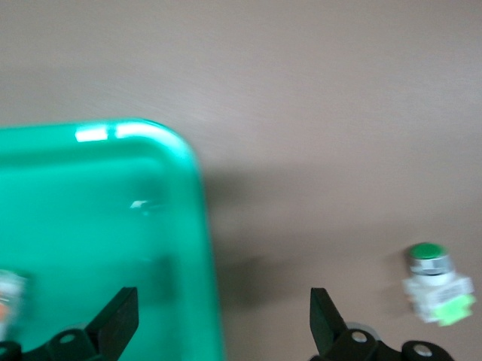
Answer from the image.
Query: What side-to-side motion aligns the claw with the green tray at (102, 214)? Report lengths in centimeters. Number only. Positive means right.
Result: -8.9
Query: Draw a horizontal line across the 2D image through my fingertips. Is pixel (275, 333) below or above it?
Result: below
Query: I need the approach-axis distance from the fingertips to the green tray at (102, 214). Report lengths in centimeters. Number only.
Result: 4.5
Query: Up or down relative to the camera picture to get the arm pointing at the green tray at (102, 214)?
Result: up
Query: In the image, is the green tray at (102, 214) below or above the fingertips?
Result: above
